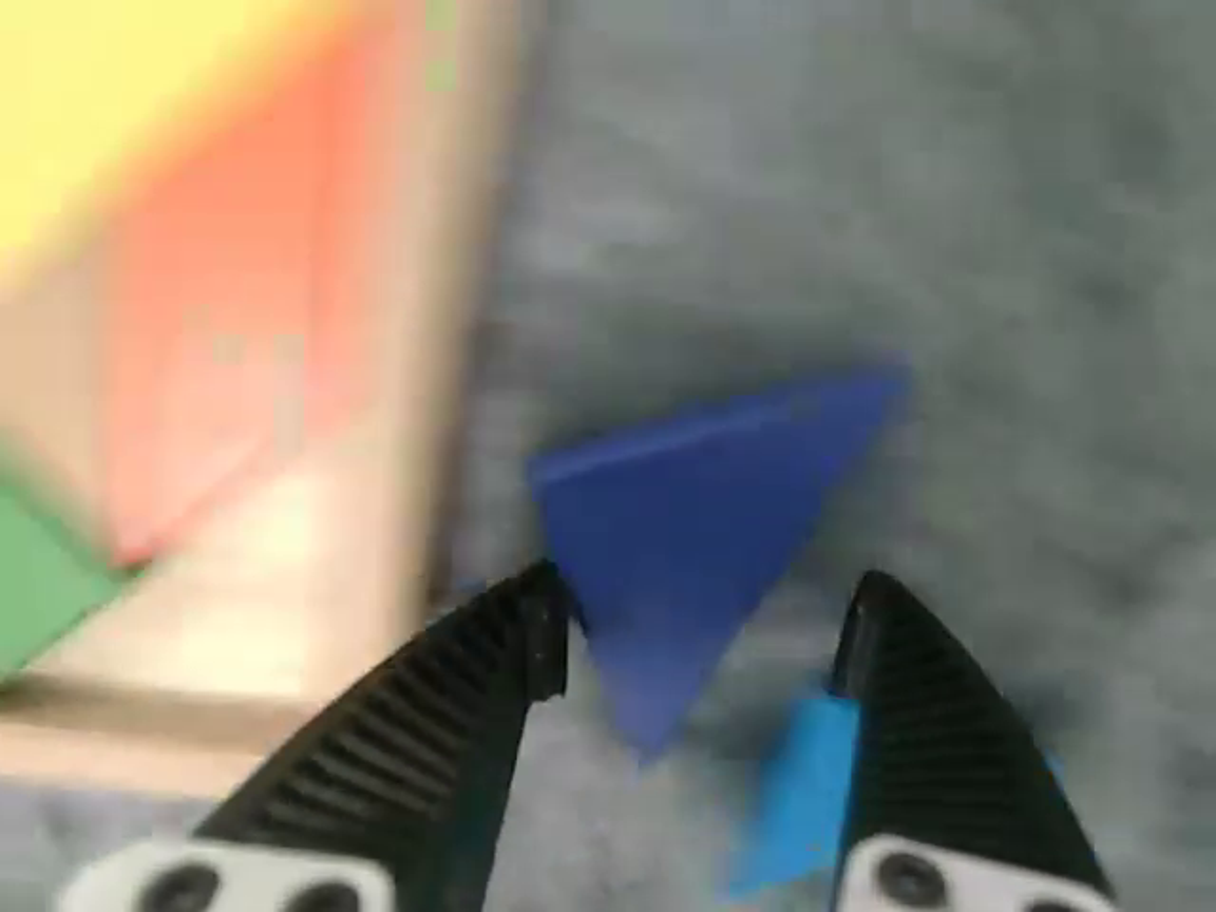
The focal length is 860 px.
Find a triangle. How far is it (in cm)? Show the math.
Location: (692, 515)
Edges: (589, 438), (784, 574)
Size in pixels = √((784 − 589)² + (574 − 438)²) = 238 px
Actual size ≈ 3.0 cm
Distance from the camera = focal length × actual size / size in pixels = 860 × 3.0 / 238 = 10.8 cm
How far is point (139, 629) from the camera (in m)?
0.124
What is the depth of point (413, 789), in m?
0.084
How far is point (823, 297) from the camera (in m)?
0.106
